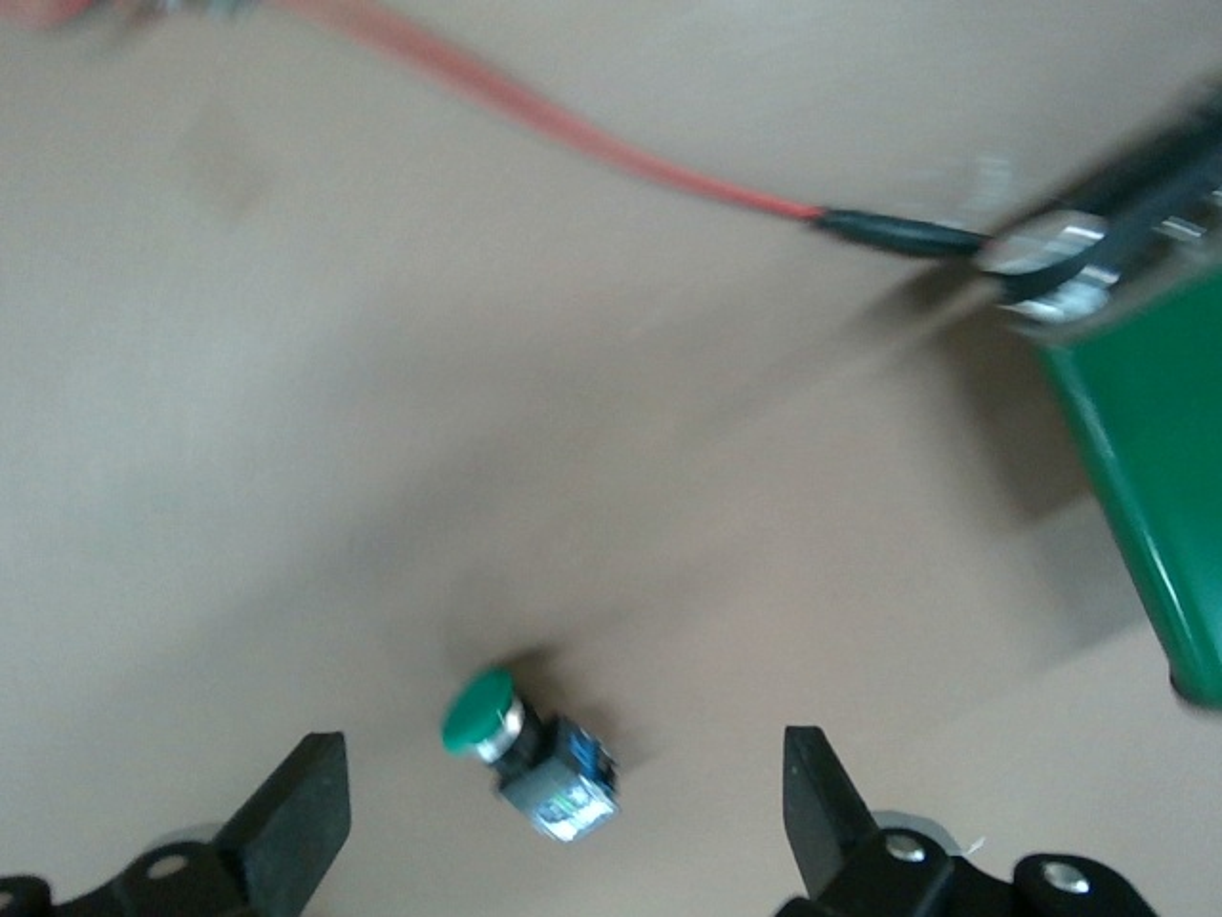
What gripper opening do I need for the green-capped button located at (531, 751) (m)? No need to be exact. Tell me briefly.
Somewhere near 0.04 metres.
How far is the green-capped button located at (531, 751) from me, looking through this camera (m)? No need to be exact. Tell me briefly.
I'd say 0.31 metres.
Figure out the length of the green-capped button located at (531, 751). [m] No need to be exact. Tell me briefly.
Probably 0.08 metres.
